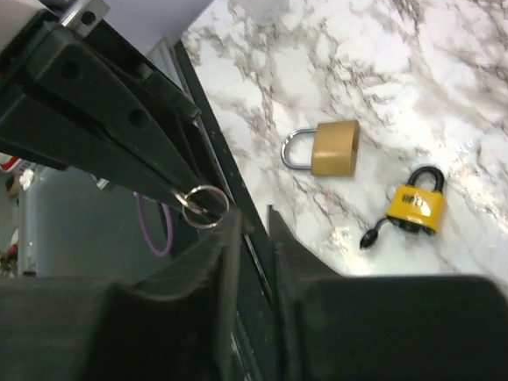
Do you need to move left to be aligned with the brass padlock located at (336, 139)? No.
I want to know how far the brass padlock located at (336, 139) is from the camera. Around 0.395 meters.
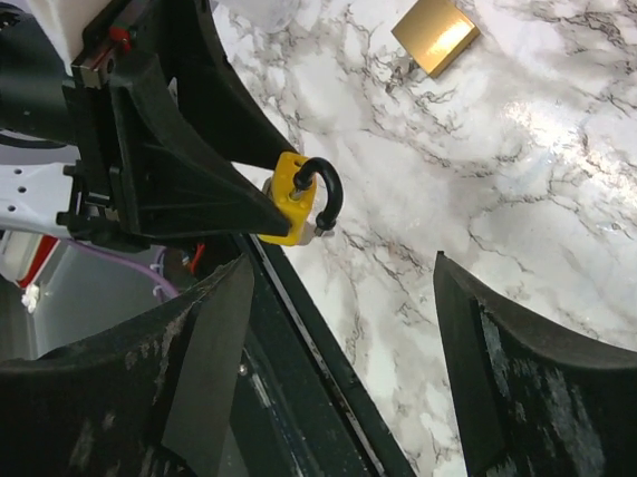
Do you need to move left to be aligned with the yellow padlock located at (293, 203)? Yes.
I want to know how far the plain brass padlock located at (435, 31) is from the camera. Around 0.348 meters.
